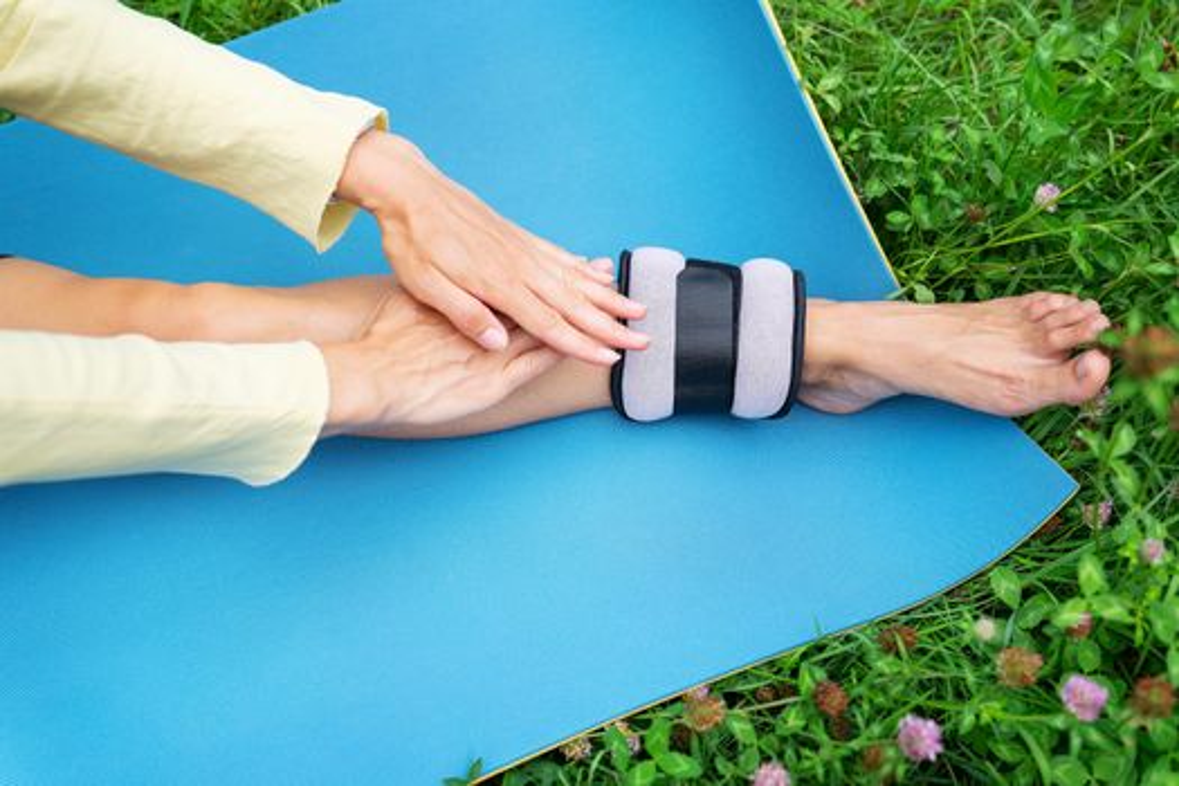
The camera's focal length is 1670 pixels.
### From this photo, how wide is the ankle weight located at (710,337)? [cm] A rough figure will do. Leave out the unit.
11

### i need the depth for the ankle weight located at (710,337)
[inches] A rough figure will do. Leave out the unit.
40

